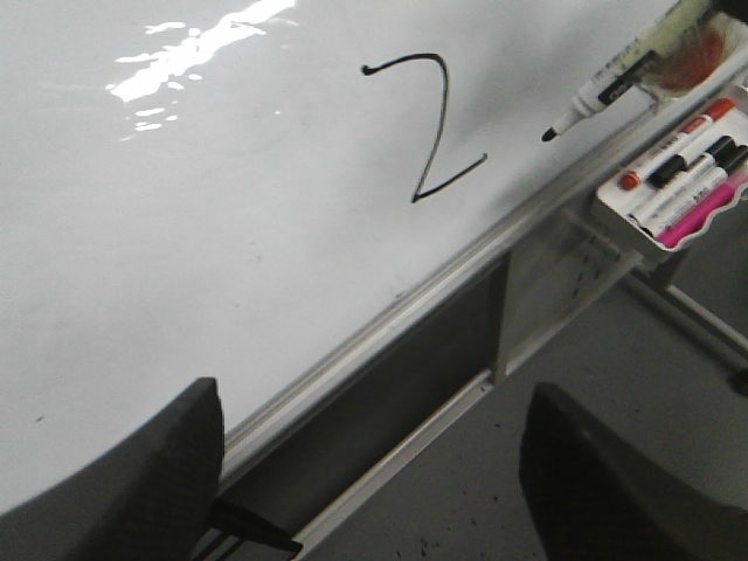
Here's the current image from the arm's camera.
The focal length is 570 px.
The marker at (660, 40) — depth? 229 millimeters
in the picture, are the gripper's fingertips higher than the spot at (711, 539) Yes
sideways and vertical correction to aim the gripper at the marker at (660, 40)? Right: 115 millimeters, then up: 71 millimeters
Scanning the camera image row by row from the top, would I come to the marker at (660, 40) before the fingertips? Yes
